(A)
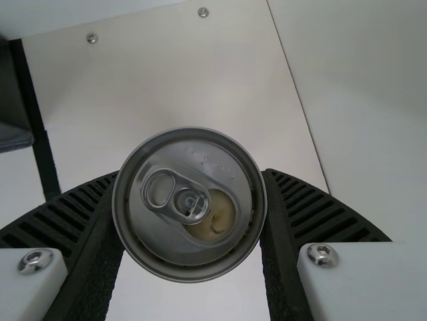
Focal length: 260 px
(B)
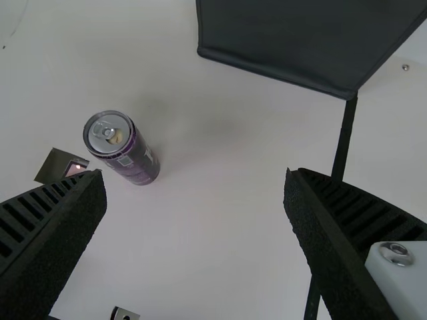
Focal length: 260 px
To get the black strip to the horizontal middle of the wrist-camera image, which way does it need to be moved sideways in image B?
left
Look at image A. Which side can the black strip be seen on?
left
